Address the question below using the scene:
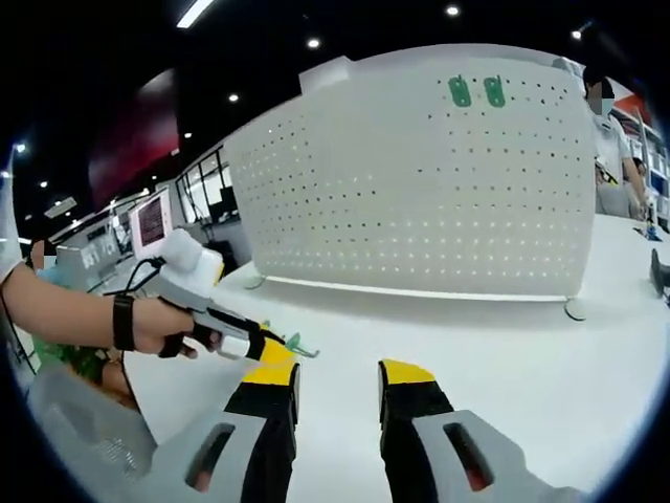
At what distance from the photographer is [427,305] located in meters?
0.333

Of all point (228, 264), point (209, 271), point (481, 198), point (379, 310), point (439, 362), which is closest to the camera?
point (209, 271)

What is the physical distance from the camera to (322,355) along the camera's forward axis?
279 mm

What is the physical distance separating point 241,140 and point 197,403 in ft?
1.647

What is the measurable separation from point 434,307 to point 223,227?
8.393 ft

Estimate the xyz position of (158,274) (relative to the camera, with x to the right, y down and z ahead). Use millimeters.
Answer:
(-181, 15, 168)

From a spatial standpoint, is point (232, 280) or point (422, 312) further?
point (232, 280)

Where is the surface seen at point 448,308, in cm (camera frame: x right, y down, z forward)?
(17.3, 7.8, 31.2)

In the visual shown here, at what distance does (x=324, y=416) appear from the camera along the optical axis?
18.9 cm

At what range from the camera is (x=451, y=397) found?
0.175 meters

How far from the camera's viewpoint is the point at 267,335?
10.93 inches

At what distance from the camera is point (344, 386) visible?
22.6cm

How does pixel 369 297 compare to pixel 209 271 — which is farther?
pixel 369 297

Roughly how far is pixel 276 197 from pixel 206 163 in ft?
19.485

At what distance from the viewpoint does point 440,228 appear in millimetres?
302

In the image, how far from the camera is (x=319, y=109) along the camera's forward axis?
11.97 inches

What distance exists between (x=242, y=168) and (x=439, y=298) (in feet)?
1.585
